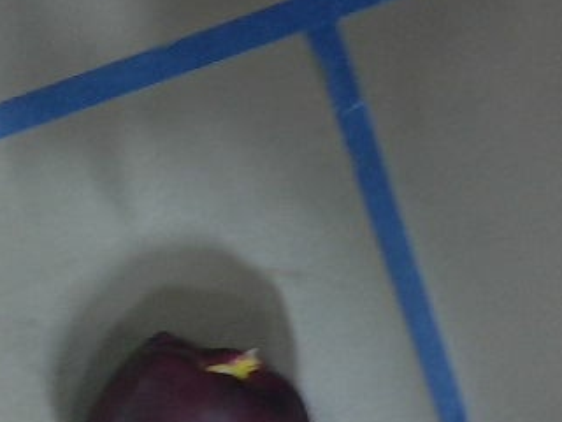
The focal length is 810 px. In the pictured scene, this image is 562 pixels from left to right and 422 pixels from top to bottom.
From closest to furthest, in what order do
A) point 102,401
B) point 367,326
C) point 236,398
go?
point 236,398
point 102,401
point 367,326

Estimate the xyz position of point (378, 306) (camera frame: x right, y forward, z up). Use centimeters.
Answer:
(3.1, 26.6, -3.1)

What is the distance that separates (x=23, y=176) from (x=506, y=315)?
161mm

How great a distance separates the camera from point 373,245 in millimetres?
259

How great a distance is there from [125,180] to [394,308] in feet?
0.316

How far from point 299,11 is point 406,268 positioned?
0.291 feet

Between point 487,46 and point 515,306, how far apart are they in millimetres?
87

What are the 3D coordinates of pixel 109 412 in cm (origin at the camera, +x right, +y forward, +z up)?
(-5.0, 23.8, -5.9)

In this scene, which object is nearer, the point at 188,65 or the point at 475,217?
the point at 188,65

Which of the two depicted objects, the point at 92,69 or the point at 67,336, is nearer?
the point at 92,69

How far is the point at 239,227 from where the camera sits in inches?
9.85

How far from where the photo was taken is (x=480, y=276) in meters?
0.268

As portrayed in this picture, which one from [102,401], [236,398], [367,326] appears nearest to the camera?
[236,398]

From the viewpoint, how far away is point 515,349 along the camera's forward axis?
27.9 centimetres

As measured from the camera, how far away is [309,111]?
0.791 ft

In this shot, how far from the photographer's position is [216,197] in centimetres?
24.6

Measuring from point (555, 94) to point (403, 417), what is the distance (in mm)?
118

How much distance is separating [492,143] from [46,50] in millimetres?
136

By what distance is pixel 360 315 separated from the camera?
26.6 centimetres

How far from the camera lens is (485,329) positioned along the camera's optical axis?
0.275 m

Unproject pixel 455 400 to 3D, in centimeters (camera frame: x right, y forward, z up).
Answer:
(5.9, 28.2, -6.4)

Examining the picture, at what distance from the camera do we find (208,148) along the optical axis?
24.0cm

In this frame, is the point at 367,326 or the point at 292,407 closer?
the point at 292,407
